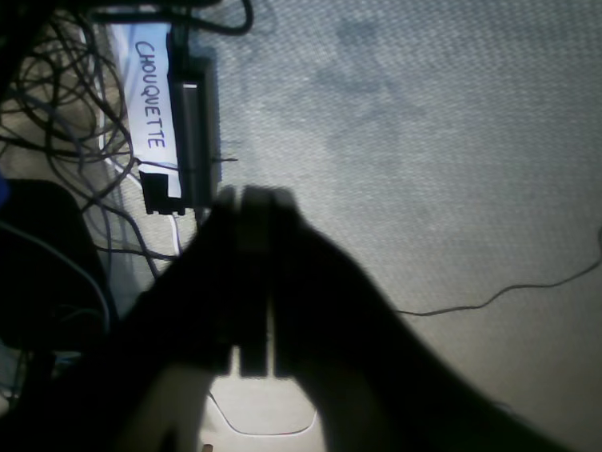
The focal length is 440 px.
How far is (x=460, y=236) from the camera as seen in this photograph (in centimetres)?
62.0

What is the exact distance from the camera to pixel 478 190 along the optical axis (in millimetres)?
578

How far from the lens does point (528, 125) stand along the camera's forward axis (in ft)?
1.727

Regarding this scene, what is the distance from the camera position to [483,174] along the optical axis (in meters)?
0.564

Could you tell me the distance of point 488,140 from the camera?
0.537 metres

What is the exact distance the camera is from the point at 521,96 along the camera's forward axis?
1.660 feet

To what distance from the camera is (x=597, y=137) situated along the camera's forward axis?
541 millimetres

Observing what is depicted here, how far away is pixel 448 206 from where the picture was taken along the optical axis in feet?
1.935
